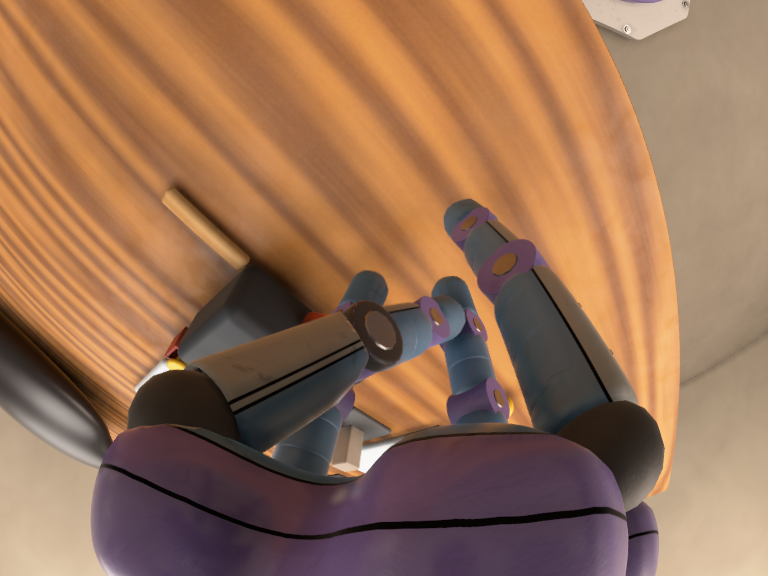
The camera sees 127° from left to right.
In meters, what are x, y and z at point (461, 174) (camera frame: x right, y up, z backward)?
(0.044, 0.065, -0.187)

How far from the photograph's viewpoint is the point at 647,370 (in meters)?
0.294

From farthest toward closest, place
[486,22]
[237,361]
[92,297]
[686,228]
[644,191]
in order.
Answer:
[686,228]
[92,297]
[644,191]
[486,22]
[237,361]

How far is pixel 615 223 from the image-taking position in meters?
0.194

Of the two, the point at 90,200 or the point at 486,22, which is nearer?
the point at 486,22

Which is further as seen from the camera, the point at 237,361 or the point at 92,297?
the point at 92,297

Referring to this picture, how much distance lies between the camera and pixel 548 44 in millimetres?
132

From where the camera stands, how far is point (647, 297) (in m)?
0.231

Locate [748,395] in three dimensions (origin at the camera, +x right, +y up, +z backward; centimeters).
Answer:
(214.2, -63.2, -114.6)

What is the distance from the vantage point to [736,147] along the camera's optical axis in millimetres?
685

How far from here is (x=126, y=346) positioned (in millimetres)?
343

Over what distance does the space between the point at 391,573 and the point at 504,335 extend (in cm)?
7.1

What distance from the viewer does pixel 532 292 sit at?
8.1 cm

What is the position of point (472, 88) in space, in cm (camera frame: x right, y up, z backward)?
(4.6, 10.3, -15.4)

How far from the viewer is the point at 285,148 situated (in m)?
0.184

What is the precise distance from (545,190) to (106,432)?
2.342 feet

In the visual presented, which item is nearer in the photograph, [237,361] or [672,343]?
[237,361]

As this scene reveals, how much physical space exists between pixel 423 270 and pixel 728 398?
7.723 feet

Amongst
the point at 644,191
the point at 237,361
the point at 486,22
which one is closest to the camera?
the point at 237,361

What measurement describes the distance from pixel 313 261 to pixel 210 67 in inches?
5.71

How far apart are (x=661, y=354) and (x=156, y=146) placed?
0.480 metres

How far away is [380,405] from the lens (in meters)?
0.355

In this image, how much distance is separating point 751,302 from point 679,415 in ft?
2.617
